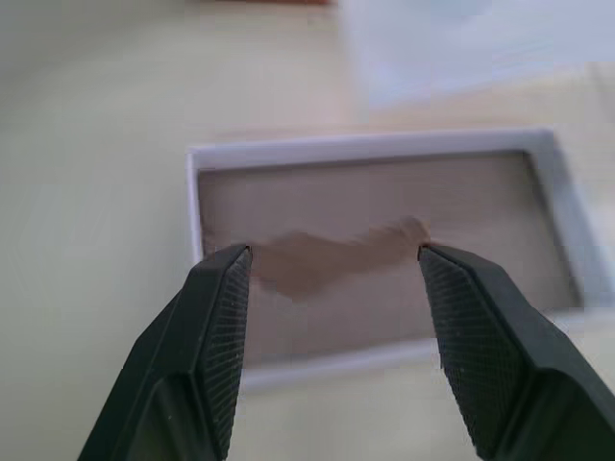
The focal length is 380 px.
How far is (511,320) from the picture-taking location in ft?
0.206

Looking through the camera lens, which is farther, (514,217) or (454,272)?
(514,217)

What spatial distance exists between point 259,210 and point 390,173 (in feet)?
0.221

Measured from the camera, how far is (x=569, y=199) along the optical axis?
201 mm

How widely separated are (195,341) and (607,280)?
213mm

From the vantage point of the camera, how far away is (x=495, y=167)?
0.200 m

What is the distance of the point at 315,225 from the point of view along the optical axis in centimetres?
17.1

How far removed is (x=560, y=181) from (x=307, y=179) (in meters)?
0.139

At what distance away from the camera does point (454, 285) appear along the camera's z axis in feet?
0.264

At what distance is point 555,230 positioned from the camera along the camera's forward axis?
0.635 ft

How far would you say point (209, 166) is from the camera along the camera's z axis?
174mm

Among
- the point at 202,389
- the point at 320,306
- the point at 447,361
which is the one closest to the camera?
the point at 202,389

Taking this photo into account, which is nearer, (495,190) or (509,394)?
(509,394)

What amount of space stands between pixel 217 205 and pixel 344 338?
0.078 m

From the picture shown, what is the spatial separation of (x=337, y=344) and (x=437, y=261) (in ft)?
0.232

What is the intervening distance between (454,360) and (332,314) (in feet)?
0.254

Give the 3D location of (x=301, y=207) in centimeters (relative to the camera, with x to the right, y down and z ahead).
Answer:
(-0.1, -1.0, 17.3)

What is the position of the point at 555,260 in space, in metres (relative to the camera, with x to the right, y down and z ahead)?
(0.127, 0.015, 0.188)

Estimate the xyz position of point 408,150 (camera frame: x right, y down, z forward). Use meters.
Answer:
(0.054, -0.040, 0.192)

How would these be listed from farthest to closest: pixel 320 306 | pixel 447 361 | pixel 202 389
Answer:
pixel 320 306
pixel 447 361
pixel 202 389

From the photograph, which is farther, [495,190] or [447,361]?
[495,190]

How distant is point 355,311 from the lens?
0.156 metres

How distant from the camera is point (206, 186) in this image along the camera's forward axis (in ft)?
0.557
